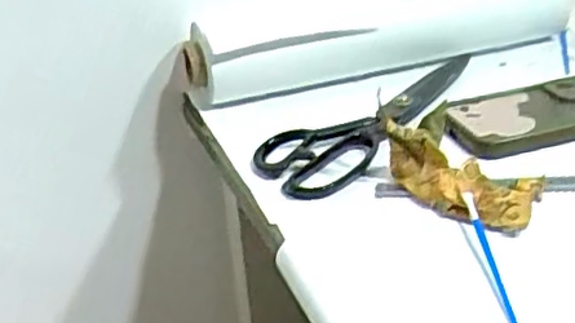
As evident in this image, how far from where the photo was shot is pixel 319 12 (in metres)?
0.580

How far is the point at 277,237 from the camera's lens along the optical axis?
0.475 m

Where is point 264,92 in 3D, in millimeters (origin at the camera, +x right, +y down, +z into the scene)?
(-19, -58, 654)

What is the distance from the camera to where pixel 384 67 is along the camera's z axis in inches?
26.64

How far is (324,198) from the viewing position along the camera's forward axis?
1.650 ft

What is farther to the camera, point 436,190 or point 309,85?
point 309,85

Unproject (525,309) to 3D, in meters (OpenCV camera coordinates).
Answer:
(0.146, 0.091, 0.474)

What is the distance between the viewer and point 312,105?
678mm

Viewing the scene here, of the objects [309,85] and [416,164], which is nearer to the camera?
[416,164]

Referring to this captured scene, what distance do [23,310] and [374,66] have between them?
15.97 inches

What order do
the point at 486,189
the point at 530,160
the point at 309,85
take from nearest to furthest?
1. the point at 486,189
2. the point at 530,160
3. the point at 309,85

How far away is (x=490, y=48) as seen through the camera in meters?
0.704

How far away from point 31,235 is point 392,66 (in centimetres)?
35.5

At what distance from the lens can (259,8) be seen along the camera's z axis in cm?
56.4

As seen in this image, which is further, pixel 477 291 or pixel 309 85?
pixel 309 85

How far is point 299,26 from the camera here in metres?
0.606

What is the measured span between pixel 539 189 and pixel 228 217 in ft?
1.132

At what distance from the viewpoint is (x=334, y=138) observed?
0.554 m

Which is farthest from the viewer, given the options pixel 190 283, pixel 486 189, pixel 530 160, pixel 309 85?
pixel 190 283

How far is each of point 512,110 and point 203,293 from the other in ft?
1.238

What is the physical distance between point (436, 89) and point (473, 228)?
209 mm

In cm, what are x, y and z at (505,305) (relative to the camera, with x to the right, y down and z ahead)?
(13.6, 9.0, 48.1)

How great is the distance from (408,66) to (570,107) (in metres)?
0.163
